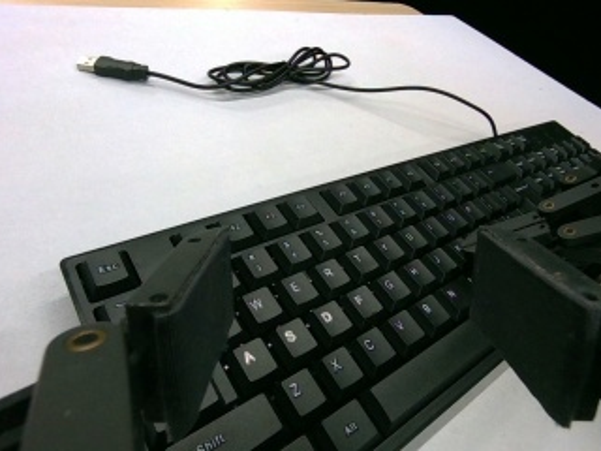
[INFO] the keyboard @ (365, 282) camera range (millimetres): 194
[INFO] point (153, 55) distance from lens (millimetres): 327
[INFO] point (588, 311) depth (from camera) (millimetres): 64
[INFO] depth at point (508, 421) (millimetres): 179
